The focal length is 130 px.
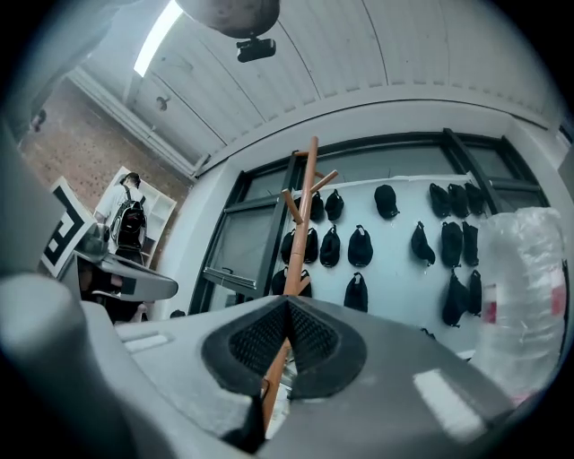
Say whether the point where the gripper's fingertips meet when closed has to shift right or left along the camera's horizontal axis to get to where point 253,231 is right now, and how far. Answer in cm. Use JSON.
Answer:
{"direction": "left", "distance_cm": 31.2}

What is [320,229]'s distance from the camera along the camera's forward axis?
100.4 centimetres

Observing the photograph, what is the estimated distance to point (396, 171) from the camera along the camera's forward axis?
937mm

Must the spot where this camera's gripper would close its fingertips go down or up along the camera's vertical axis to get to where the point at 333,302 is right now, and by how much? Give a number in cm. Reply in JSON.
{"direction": "down", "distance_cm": 39.1}

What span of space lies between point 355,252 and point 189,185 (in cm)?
290.0

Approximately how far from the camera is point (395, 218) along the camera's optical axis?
2.493ft

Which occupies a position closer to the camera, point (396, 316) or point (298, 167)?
point (396, 316)

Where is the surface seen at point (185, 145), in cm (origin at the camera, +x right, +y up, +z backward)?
(-181.5, 150.8, -187.2)

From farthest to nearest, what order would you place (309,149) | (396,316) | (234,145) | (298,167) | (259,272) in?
(234,145)
(298,167)
(259,272)
(396,316)
(309,149)

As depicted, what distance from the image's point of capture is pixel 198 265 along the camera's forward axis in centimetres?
138.2

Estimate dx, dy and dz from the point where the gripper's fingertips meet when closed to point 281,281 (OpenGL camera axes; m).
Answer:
(-0.029, -0.297, -0.769)

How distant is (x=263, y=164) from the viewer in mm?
1783

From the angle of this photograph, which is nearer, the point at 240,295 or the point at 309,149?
the point at 309,149

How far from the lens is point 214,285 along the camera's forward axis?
58.46 inches

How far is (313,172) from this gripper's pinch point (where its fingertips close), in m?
0.40

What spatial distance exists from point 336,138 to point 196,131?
2059 millimetres

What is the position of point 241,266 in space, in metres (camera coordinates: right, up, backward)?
(-0.401, -0.332, -1.161)

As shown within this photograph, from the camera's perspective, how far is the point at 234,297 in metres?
1.27

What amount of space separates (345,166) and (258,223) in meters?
1.04

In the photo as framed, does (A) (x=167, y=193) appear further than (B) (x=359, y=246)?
Yes

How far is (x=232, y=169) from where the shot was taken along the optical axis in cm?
183.6

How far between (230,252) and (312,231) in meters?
0.86

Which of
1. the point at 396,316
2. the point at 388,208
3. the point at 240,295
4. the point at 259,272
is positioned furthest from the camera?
the point at 240,295

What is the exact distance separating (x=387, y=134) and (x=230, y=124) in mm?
1923

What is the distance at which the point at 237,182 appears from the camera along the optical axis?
6.195 ft

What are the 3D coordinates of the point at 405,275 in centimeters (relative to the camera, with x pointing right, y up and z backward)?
(67.5, -26.1, -60.3)

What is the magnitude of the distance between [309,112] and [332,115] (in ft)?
0.84
